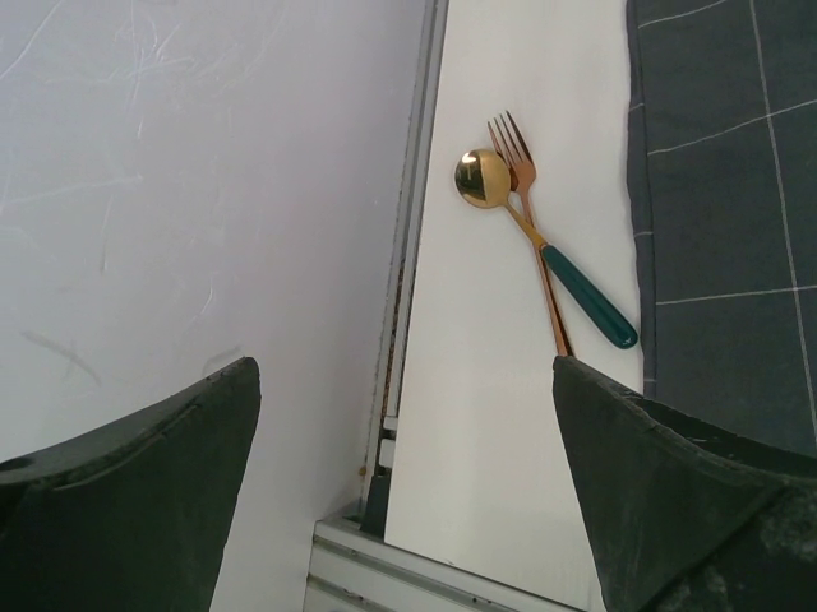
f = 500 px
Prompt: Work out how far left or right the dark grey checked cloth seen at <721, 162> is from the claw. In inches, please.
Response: I need to move sideways to line up with the dark grey checked cloth seen at <721, 162>, and the move is 7.1 inches to the right.

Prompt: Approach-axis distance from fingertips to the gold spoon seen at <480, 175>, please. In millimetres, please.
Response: Only counting the approach direction, the gold spoon seen at <480, 175> is forward of the fingertip plane by 223 millimetres.

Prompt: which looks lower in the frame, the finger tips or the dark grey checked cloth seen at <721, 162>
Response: In the frame, the finger tips appear lower than the dark grey checked cloth seen at <721, 162>.

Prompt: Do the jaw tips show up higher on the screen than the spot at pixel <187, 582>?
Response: Yes.

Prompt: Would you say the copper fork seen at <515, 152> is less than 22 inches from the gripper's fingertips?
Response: yes

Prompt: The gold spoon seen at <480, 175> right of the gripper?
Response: yes

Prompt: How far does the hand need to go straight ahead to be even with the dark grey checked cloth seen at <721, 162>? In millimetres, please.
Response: Only counting the approach direction, the dark grey checked cloth seen at <721, 162> is forward of the fingertip plane by 162 millimetres.

